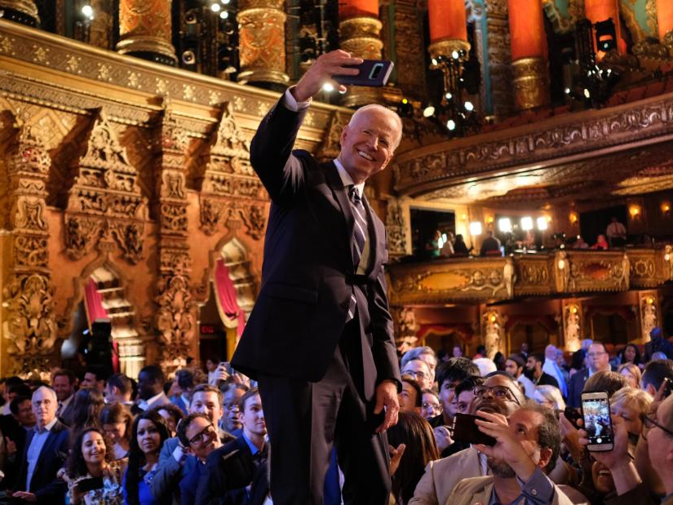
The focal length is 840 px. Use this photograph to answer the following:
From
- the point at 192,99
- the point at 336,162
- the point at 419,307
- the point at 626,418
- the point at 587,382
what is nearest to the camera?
the point at 336,162

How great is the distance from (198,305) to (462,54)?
303 inches

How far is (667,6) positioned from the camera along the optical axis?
2067 centimetres

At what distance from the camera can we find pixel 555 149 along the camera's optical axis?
1645 centimetres

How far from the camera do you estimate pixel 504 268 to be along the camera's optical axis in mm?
17264

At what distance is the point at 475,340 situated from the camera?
63.0ft

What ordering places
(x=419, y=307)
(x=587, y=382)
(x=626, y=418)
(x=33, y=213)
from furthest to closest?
1. (x=419, y=307)
2. (x=33, y=213)
3. (x=587, y=382)
4. (x=626, y=418)

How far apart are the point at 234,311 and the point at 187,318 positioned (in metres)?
2.57

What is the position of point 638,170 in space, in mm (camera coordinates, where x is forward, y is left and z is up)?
(18356, -6590, 1781)

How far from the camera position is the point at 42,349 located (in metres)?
11.8

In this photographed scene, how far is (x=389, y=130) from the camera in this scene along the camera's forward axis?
263 centimetres

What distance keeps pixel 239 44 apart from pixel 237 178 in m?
3.12

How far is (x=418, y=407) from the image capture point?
16.6 ft

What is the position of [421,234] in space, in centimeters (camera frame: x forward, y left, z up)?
(2186, -221, 47)

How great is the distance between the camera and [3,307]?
38.3 ft

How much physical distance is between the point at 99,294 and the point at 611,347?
10.5 meters

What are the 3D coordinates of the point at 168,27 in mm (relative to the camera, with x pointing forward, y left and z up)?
(14431, 2884, 3864)

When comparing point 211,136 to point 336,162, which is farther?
point 211,136

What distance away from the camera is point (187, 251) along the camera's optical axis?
13696 mm

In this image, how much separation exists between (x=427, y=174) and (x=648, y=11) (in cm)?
951

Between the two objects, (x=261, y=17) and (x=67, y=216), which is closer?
(x=67, y=216)

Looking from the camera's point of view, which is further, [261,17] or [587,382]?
[261,17]

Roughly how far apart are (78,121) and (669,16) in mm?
14895
